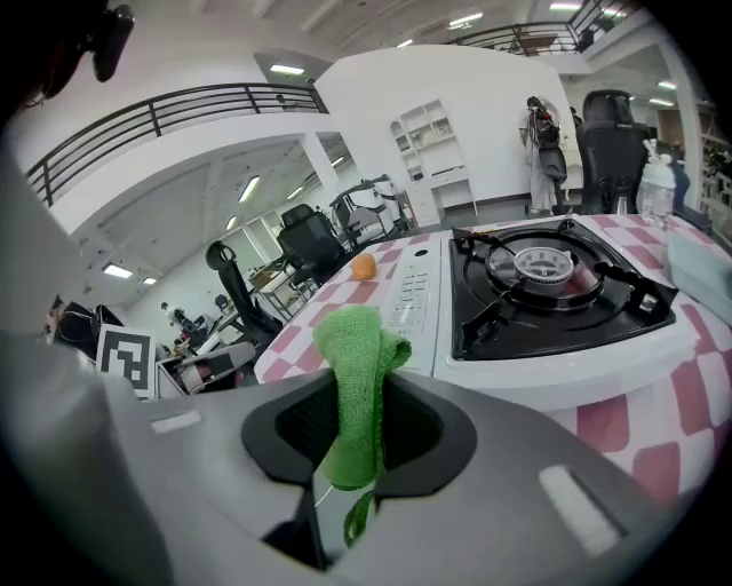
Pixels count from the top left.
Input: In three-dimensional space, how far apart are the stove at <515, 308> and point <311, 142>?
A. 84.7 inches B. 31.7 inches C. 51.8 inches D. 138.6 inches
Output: D
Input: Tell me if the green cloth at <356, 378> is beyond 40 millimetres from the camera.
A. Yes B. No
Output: A
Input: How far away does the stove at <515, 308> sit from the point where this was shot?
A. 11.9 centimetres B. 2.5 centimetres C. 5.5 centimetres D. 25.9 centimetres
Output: A
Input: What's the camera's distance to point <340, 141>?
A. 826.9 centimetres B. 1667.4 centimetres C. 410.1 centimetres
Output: C
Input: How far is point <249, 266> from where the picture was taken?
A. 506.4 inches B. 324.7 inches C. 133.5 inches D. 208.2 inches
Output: D
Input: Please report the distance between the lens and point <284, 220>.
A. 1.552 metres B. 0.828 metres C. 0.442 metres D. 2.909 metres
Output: A
